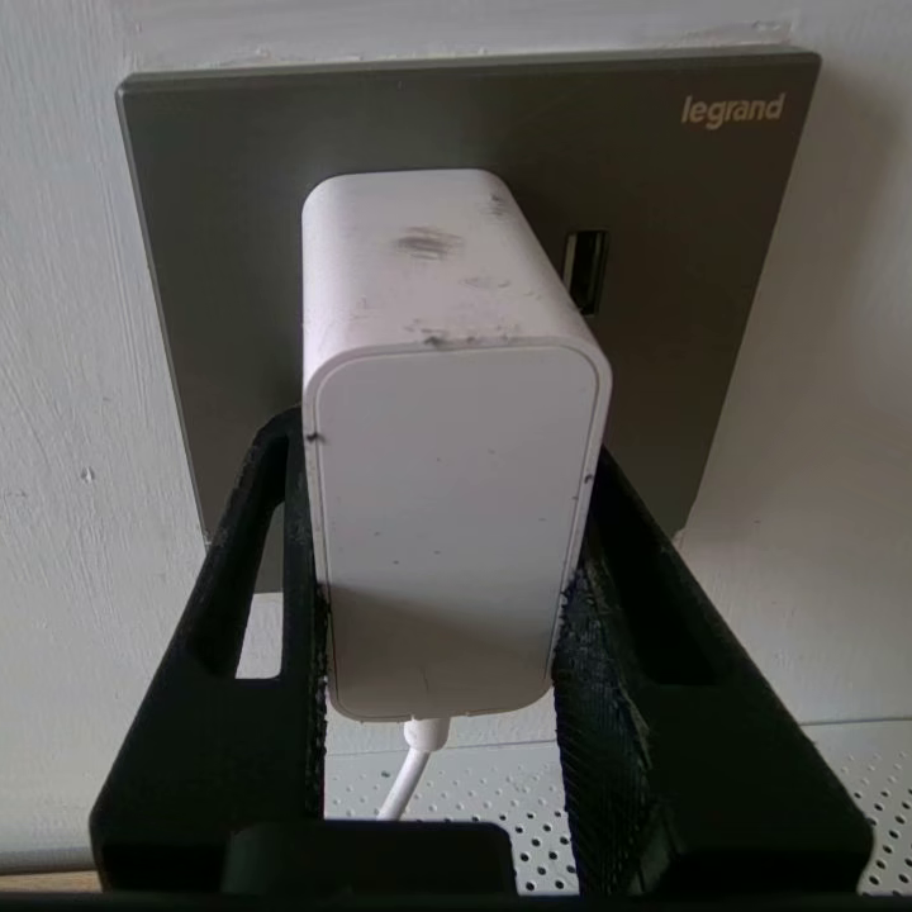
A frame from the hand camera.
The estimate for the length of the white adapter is 7.3 cm.
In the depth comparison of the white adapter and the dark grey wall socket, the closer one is the white adapter.
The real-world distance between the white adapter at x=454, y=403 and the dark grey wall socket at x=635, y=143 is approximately 5.4 cm.
